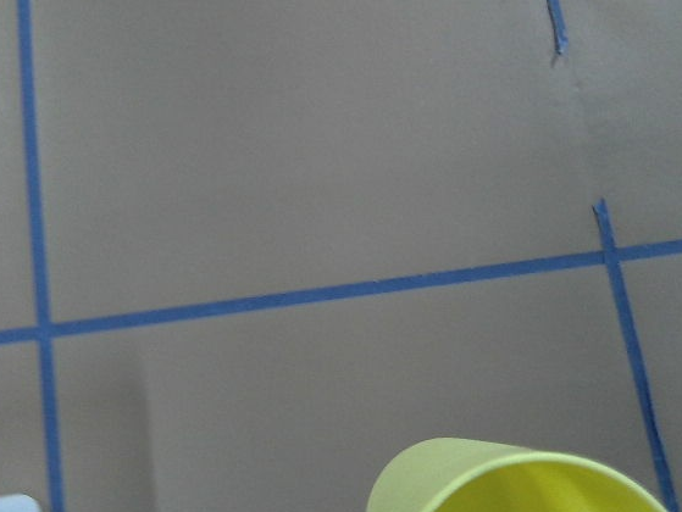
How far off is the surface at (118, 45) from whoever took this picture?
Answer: 0.430 m
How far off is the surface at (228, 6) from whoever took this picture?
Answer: 0.436 m
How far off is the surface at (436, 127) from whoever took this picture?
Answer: 0.418 m
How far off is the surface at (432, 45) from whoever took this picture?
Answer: 0.430 m
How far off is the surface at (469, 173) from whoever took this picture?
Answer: 0.411 m
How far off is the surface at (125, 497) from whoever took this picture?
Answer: 0.370 m
